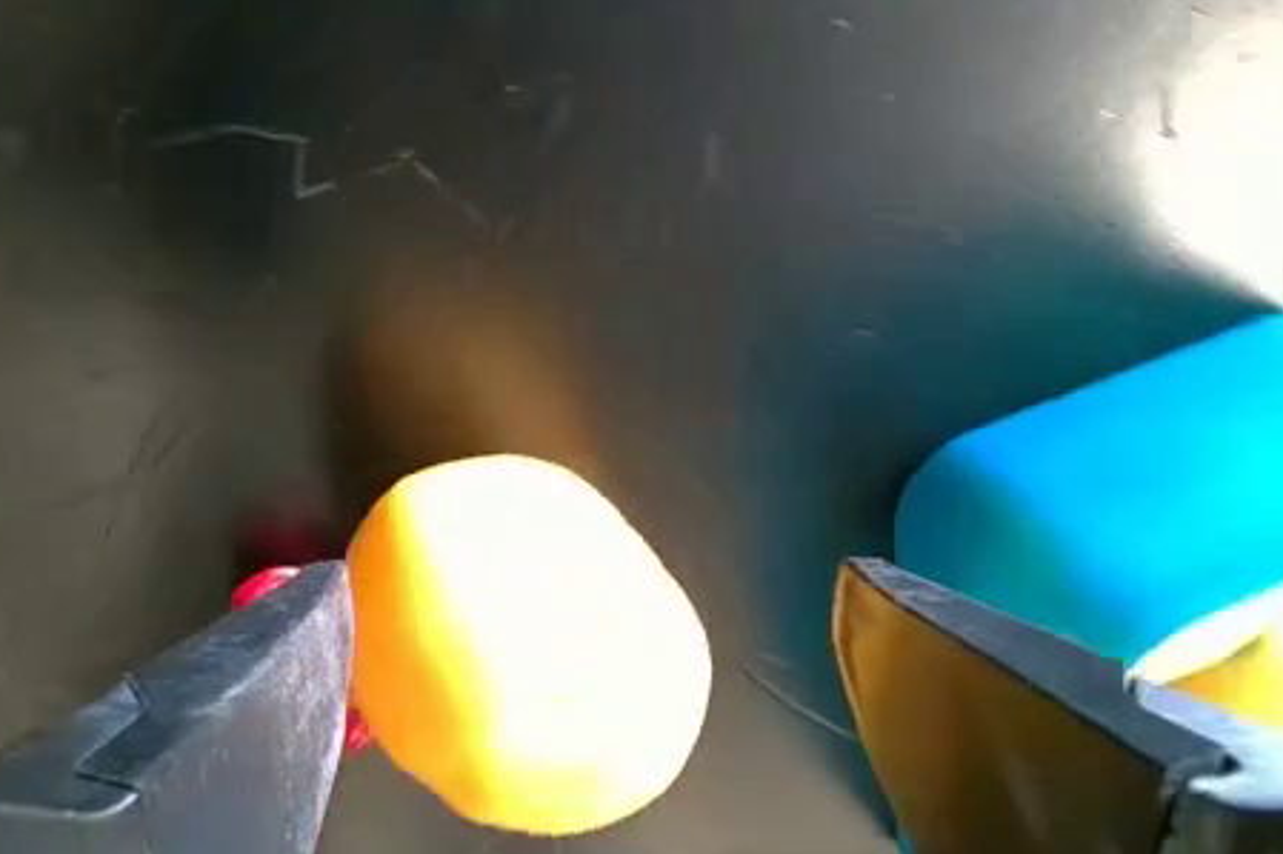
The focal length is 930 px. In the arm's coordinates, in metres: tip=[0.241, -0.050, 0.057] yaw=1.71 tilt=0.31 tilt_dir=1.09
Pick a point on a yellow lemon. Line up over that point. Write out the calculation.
Yellow lemon: at (527, 629)
Spot straight below the gripper: (488, 360)
Gap right in the image ≈ -0.006 m (measured parallel to the ground, though from here the point appears right of the landing spot)
Gap up in the image ≈ -0.019 m
Image right, in the arm's axes = (cos(yaw), sin(yaw)) = (cos(1.71), sin(1.71)) = (-0.139, 0.990)
Image up, in the arm's axes = (-sin(yaw), cos(yaw)) = (-0.990, -0.139)
Move = gap right × image right + gap up × image up = -0.006 × (-0.139, 0.990) + (-0.019) × (-0.990, -0.139) = (0.020, -0.003) m
New position = tip + move = (0.241, -0.050) + (0.020, -0.003) = (0.261, -0.053) m
Distance to move = √(0.020² + (-0.003)²) = 0.02022 m
Lined up before the move (within 0.02 m)? 0.02022 ≥ 0.02, so no
